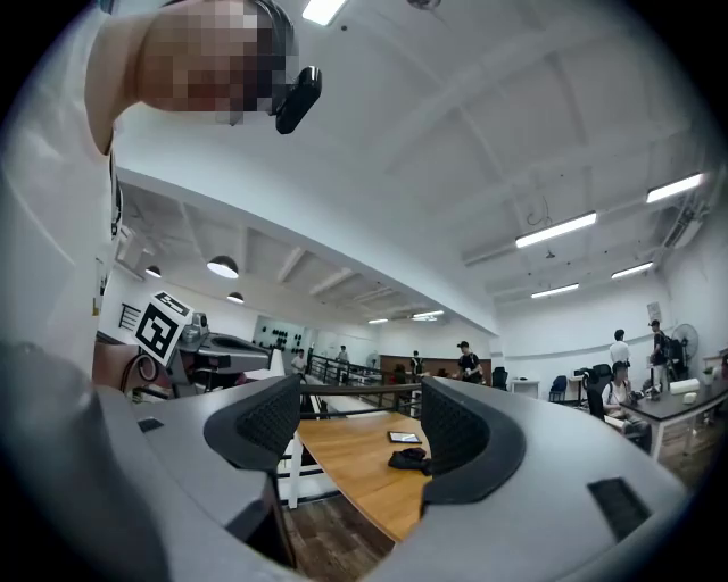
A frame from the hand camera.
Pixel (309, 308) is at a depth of six hundred eighty-four centimetres.
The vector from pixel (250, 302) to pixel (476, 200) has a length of seven hundred centimetres.
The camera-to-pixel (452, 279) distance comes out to two hundred ninety-six centimetres.
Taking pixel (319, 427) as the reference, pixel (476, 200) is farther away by one hundred forty-two centimetres.
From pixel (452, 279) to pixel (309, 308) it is five hundred fifty-two centimetres.
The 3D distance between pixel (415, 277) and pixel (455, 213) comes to one hundred fifty-nine centimetres.
